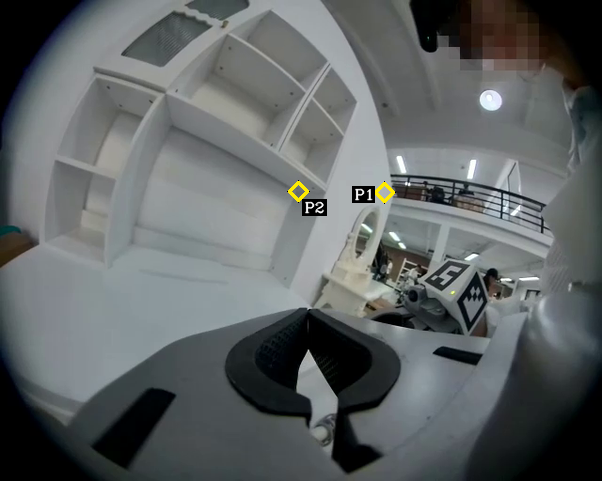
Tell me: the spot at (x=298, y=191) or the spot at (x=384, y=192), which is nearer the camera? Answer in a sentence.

Of the spot at (x=298, y=191) and the spot at (x=384, y=192), the one in front from the camera's view is the spot at (x=298, y=191).

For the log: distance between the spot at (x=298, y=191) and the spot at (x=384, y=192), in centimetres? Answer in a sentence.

Measured in 3D, the distance from the spot at (x=298, y=191) to the spot at (x=384, y=192) is 147.6cm.

